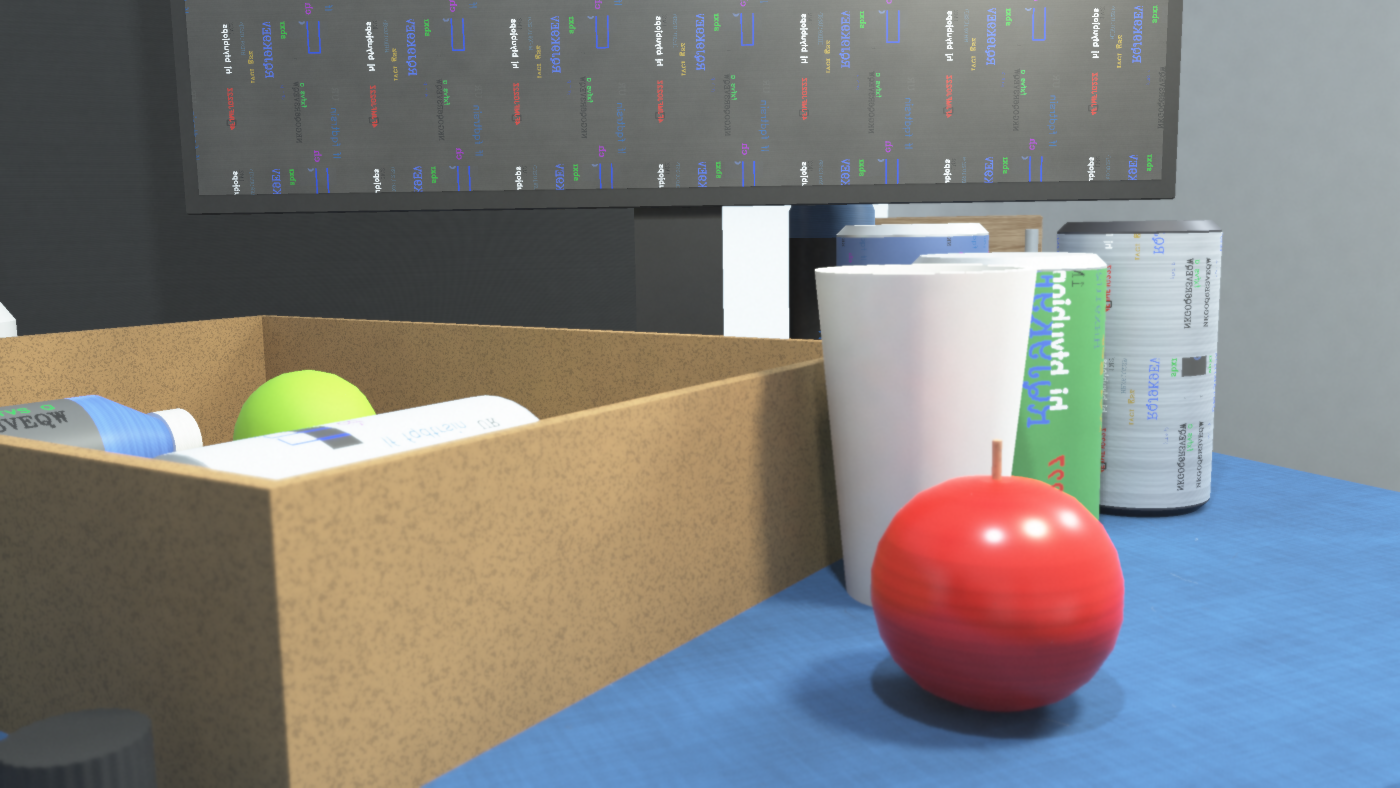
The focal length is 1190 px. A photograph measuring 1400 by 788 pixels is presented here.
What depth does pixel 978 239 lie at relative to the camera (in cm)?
50.3

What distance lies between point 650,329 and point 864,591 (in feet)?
1.269

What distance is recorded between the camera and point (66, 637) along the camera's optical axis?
27.6 cm

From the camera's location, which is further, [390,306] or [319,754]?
[390,306]

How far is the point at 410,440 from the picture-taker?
338 millimetres

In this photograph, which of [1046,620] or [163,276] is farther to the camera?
[163,276]

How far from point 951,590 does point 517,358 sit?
34.1 centimetres

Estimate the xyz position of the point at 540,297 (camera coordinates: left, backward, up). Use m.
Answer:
(0.159, -1.184, 0.096)

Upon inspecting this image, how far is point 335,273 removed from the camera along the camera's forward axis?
3.624 feet

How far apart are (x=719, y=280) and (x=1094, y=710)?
47.6 centimetres

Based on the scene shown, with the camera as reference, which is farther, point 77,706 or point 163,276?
point 163,276

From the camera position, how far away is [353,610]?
24.7cm

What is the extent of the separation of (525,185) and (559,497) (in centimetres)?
45.9

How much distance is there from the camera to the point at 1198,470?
1.618 ft

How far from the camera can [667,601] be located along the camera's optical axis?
0.345 m

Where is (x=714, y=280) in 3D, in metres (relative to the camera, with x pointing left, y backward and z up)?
(-0.009, -0.744, 0.071)

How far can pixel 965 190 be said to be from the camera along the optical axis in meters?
0.725

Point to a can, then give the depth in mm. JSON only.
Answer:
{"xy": [1156, 360], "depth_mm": 481}
